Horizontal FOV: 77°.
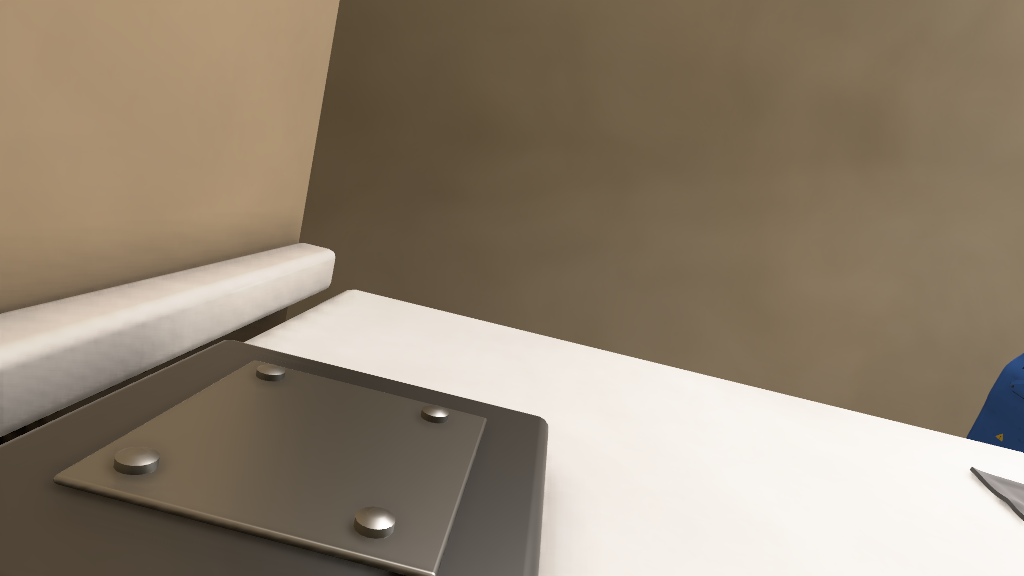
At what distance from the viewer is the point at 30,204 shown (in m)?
0.364

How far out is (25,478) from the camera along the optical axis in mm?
242

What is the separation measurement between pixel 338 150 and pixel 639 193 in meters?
0.855

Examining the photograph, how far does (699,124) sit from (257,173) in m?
1.376

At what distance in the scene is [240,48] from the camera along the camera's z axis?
0.541m

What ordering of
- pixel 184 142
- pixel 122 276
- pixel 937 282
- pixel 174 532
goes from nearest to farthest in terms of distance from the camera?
pixel 174 532, pixel 122 276, pixel 184 142, pixel 937 282

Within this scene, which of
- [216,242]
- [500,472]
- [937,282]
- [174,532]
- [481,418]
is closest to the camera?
[174,532]

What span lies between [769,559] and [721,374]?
1521mm

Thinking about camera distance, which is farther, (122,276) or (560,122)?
(560,122)

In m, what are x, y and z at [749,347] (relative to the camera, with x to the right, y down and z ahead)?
(0.672, 0.168, 1.815)

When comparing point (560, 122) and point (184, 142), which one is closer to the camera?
point (184, 142)

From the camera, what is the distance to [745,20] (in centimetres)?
167.5

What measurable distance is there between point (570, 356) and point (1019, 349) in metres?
1.680

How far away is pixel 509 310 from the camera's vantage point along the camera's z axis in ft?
6.084

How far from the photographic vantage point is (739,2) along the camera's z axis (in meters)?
1.669

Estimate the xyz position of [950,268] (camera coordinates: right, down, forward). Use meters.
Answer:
(1.186, -0.053, 1.735)

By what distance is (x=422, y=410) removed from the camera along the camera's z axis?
370 millimetres

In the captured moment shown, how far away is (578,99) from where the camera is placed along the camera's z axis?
174.2 cm

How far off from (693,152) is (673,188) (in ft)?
0.356

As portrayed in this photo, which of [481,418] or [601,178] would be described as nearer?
[481,418]

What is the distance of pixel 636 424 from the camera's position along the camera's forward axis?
1.829ft

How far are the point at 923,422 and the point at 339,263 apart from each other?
172.6 centimetres

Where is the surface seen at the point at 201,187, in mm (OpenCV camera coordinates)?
(-258, -83, 532)
